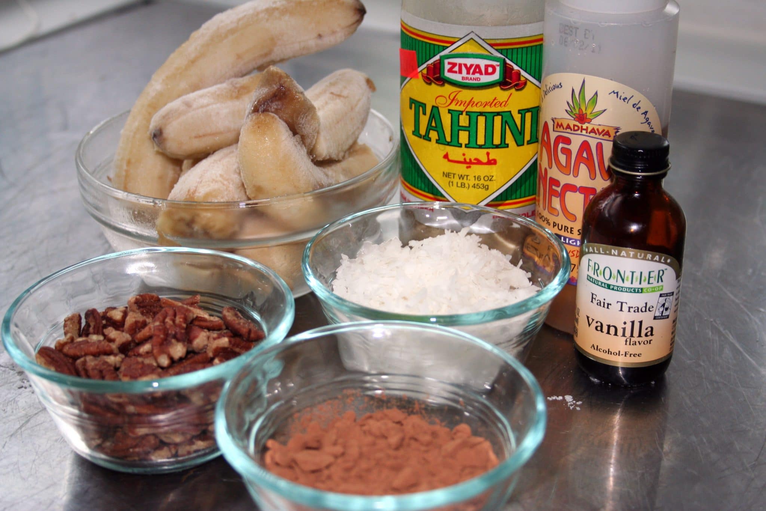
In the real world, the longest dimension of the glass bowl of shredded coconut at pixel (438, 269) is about 10.9 centimetres.
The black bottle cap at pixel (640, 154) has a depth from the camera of 44.8 centimetres.
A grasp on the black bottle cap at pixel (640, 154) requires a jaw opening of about 2.1 centimetres.
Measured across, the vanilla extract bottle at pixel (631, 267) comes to 3.8 centimetres.
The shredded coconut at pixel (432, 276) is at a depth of 49.8 centimetres.
